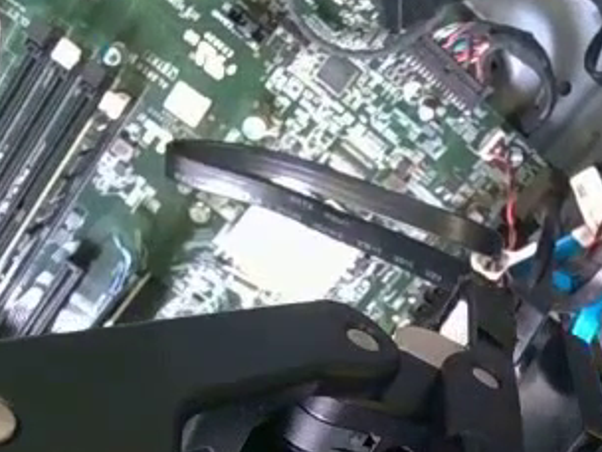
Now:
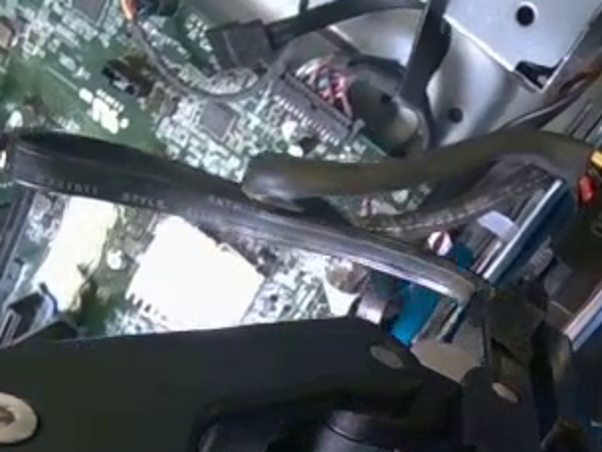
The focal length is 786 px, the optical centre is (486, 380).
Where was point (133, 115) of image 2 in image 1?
[243, 63]
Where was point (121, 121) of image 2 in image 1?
[228, 68]
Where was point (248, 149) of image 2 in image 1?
[365, 107]
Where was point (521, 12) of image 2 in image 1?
out of view
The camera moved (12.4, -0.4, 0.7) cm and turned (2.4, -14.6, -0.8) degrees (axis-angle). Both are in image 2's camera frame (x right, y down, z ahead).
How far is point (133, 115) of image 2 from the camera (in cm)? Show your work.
Same point in image 1: (243, 63)
Lens distortion: small
Without the rotation = (243, 63) rotated by (-2.4, 14.6, 0.8) degrees = (457, 112)
Disparity in x = 457 - 133 = 324 px
Pixels from centre = 457 - 486 = -29 px
Depth = (focal length × move right - pixels from centre × move ahead) / disparity = (786 × 12.4 - (-29) × 0.7) / 324 = (9746.4 - (-20.3)) / 324 = 9766.7 / 324 = 30.1 cm
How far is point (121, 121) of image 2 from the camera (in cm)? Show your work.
Same point in image 1: (228, 68)
Lens distortion: small
Without the rotation = (228, 68) rotated by (-2.4, 14.6, 0.8) degrees = (443, 117)
Disparity in x = 443 - 121 = 322 px
Pixels from centre = 443 - 486 = -43 px
Depth = (focal length × move right - pixels from centre × move ahead) / disparity = (786 × 12.4 - (-43) × 0.7) / 322 = (9746.4 - (-30.1)) / 322 = 9776.5 / 322 = 30.4 cm
